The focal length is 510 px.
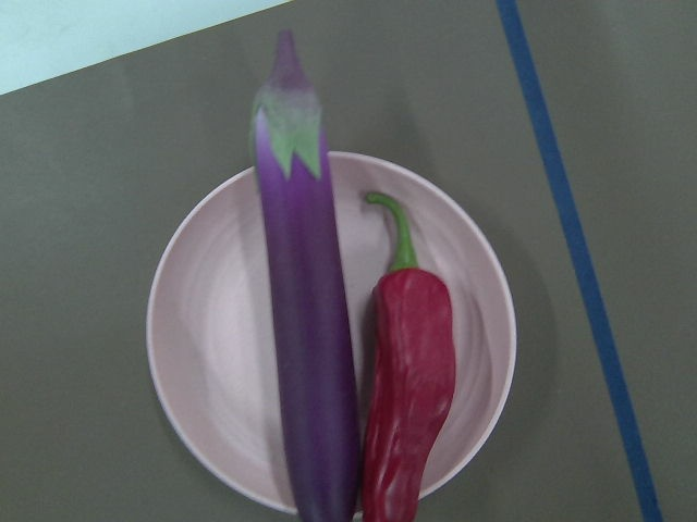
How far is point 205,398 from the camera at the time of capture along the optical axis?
0.29 meters

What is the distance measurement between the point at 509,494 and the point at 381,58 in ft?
0.85

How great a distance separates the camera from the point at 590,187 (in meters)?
0.28

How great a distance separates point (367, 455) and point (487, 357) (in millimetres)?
83

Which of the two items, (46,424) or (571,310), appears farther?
(46,424)

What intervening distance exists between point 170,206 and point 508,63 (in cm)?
21.4

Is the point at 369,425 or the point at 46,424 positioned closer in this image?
the point at 369,425

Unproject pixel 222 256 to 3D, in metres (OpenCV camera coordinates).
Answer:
(-0.073, -0.004, 0.295)

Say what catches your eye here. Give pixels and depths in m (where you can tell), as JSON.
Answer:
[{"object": "chili", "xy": [412, 401], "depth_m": 0.267}, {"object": "plate", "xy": [218, 326], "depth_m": 0.297}, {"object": "eggplant", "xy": [312, 359]}]

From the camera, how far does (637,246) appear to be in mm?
277

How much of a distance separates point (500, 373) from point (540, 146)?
0.419 ft

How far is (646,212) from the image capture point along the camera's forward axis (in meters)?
0.28

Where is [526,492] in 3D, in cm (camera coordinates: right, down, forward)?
(10.0, 12.8, 28.2)

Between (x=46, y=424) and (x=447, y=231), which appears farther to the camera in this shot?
(x=46, y=424)

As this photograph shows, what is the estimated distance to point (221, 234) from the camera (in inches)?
11.49

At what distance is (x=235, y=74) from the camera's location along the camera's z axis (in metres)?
0.30

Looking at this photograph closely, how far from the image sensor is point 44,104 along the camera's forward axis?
12.48 inches

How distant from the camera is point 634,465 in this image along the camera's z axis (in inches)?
10.90
